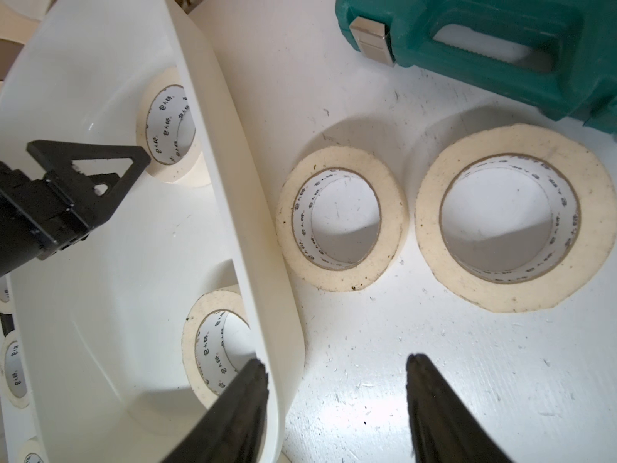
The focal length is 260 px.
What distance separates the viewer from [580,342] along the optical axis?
172 mm

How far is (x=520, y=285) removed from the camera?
0.159 m

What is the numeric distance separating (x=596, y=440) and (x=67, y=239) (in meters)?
0.427

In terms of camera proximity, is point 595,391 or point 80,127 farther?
point 80,127

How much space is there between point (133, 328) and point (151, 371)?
0.196 feet

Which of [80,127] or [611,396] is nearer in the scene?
[611,396]

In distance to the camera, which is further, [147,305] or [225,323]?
[147,305]

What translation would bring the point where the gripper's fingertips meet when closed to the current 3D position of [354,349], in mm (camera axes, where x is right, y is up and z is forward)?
(36, -55, 150)

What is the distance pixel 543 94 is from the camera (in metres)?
0.151

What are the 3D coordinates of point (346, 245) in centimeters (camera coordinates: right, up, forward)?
(3.8, -1.3, 24.8)

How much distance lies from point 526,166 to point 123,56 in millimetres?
453

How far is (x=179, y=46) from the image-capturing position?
0.211 meters

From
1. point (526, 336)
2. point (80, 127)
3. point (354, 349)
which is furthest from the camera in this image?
point (80, 127)

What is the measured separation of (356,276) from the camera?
207mm

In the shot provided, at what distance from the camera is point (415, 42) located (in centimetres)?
18.2

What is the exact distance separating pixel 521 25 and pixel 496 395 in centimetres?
25.3

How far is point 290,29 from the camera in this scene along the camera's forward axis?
0.272m

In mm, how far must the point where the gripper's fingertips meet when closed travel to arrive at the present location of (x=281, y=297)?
136

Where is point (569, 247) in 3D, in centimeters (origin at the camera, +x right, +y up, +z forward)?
(16.4, -0.9, 14.9)

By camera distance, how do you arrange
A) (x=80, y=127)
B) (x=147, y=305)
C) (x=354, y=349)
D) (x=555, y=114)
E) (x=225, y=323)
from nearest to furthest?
(x=555, y=114) < (x=354, y=349) < (x=225, y=323) < (x=147, y=305) < (x=80, y=127)

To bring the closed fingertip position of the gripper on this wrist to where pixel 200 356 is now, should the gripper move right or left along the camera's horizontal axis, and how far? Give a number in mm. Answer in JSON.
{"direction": "left", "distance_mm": 122}

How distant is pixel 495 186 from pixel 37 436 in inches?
20.65

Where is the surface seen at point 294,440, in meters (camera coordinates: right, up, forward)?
(-0.014, -0.203, 0.275)

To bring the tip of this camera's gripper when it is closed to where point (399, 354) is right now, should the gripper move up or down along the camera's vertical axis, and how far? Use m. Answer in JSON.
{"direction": "down", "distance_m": 0.053}

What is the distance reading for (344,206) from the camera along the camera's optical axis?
24.8cm

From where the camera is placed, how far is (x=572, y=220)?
15.2 centimetres

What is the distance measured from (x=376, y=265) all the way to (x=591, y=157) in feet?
0.480
